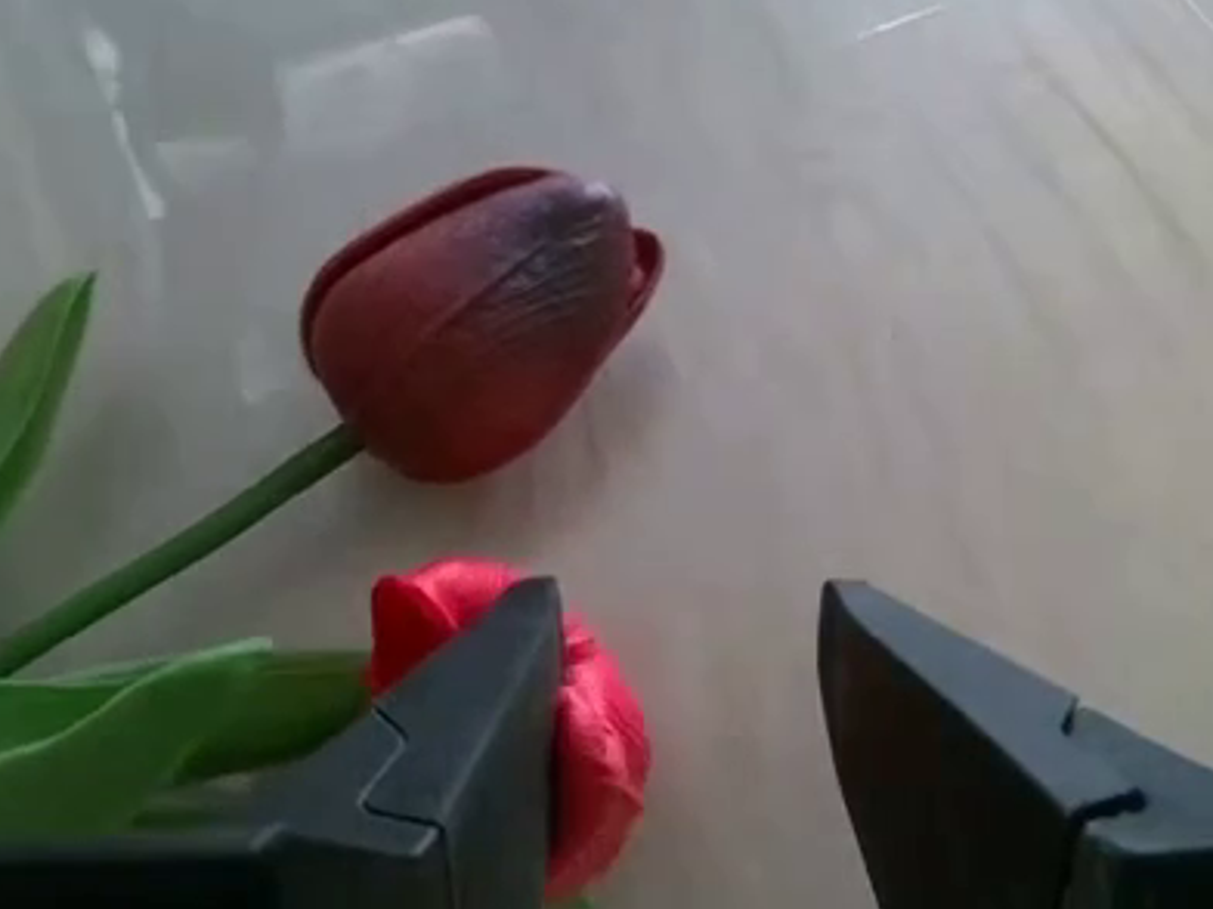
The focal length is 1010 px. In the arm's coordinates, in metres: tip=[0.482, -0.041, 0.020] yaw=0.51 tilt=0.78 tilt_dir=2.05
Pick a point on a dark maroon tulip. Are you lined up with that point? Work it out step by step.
Dark maroon tulip: pixel (481, 313)
Where the gripper would land if it went straight down: (688, 667)
Gap right in the image ≈ -0.025 m
Gap up in the image ≈ 0.033 m
Image right, in the arm's axes = (cos(yaw), sin(yaw)) = (cos(0.51), sin(0.51)) = (0.873, 0.488)
Image up, in the arm's axes = (-sin(yaw), cos(yaw)) = (-0.488, 0.873)
Move = gap right * image right + gap up * image up = -0.025 * (0.873, 0.488) + 0.033 * (-0.488, 0.873) = (-0.038, 0.017) m
Goal = tip + move = (0.482, -0.041) + (-0.038, 0.017) = (0.444, -0.024) m
Length of the move = sqrt((-0.038)^2 + 0.017^2) = 0.042 m
Lined up (within 0.02 m)? 0.042 >= 0.02, so no
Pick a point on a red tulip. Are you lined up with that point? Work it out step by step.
Red tulip: pixel (595, 740)
Where the gripper would land if it went straight down: (688, 667)
Gap right in the image ≈ -0.012 m
Gap up in the image ≈ -0.014 m
Image right, in the arm's axes = (cos(yaw), sin(yaw)) = (cos(0.51), sin(0.51)) = (0.873, 0.488)
Image up, in the arm's axes = (-sin(yaw), cos(yaw)) = (-0.488, 0.873)
Move = gap right * image right + gap up * image up = -0.012 * (0.873, 0.488) + (-0.014) * (-0.488, 0.873) = (-0.004, -0.018) m
Goal = tip + move = (0.482, -0.041) + (-0.004, -0.018) = (0.478, -0.059) m
Length of the move = sqrt((-0.004)^2 + (-0.018)^2) = 0.018 m
Lined up (within 0.02 m)? 0.018 < 0.02, so yes
